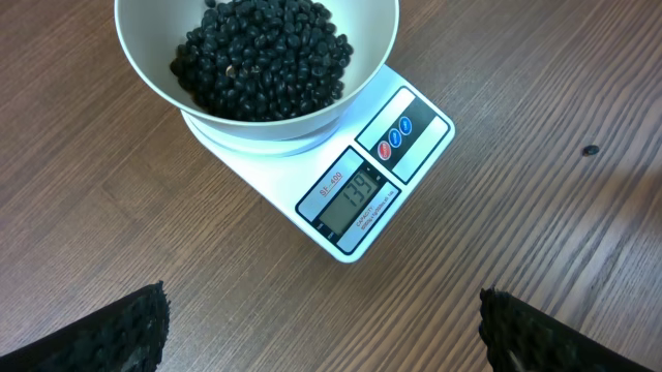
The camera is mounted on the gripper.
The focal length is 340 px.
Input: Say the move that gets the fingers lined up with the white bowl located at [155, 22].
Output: left 0.116 metres and up 0.073 metres
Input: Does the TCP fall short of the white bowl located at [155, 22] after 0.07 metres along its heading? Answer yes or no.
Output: yes
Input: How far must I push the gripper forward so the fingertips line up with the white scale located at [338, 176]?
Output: 0.168 metres
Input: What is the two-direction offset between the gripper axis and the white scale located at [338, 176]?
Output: right 0.006 metres and down 0.036 metres
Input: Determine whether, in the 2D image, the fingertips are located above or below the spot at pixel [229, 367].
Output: above
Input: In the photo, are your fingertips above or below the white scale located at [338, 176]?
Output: below
